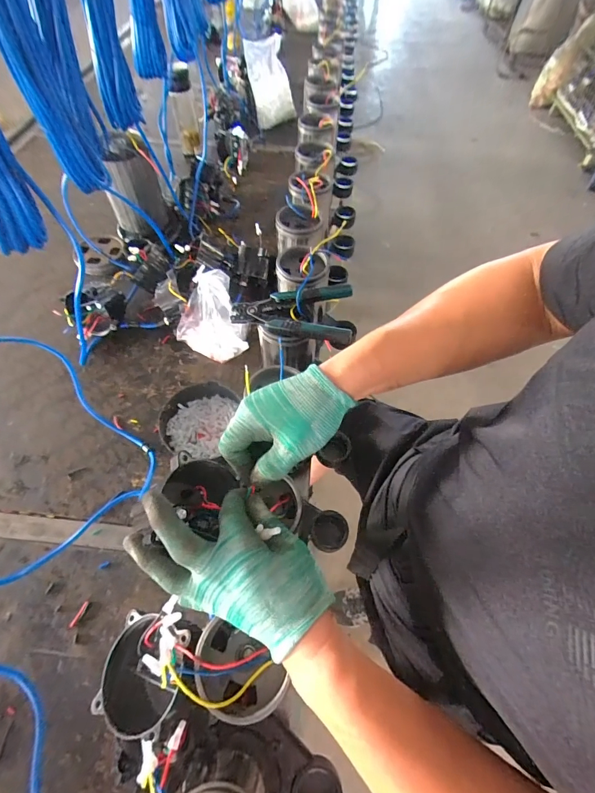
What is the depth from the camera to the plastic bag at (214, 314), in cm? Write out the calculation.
Edge pixels: (214, 269), (214, 361)
Real size parallel to the image plane ≈ 18.3 cm
Size in the image = 361 − 269 = 92 px
Focal length ≈ 350 px
Depth = focal length × real size / size in the image = 350 × 18.3 / 92 = 69.6 cm
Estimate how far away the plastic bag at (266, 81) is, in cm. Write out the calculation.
Edge pixels: (261, 39), (278, 125)
Real size parallel to the image plane ≈ 30.2 cm
Size in the image = √((278 − 261)² + (125 − 39)²) = 88 px
Depth = focal length × real size / size in the image = 350 × 30.2 / 88 = 120.1 cm
